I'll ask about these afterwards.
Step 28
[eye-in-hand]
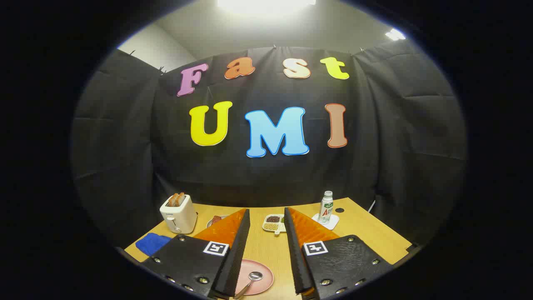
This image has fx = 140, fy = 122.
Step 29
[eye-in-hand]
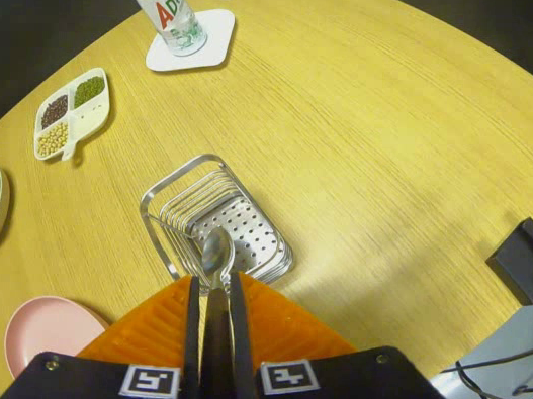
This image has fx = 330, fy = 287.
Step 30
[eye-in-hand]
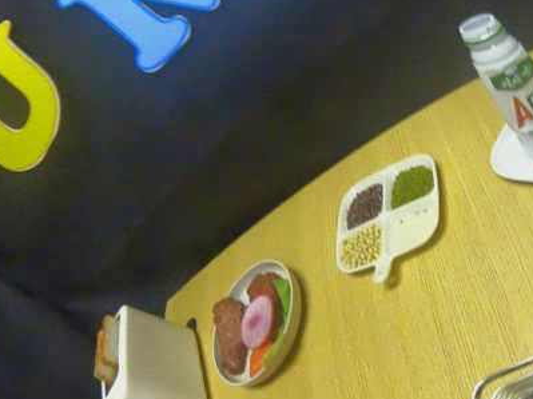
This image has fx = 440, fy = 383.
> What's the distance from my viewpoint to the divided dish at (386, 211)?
0.548m
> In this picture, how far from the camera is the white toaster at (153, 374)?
0.627m
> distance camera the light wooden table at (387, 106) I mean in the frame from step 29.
0.313m
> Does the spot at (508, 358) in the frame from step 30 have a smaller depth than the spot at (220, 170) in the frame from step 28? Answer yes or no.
yes
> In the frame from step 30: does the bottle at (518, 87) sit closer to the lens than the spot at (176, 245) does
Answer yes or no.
yes
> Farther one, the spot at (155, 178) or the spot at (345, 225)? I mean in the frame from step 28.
the spot at (155, 178)
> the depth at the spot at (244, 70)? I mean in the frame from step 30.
0.648m
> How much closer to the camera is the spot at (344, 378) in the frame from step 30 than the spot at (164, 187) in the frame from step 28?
0.357m
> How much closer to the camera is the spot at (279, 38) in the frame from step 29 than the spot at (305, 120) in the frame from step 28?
0.340m
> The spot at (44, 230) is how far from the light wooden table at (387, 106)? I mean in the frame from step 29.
0.449m
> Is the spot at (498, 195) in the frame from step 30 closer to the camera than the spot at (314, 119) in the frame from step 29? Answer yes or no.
no
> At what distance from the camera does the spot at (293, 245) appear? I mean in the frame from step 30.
0.718m
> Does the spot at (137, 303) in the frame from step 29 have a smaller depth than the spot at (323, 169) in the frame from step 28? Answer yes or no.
yes
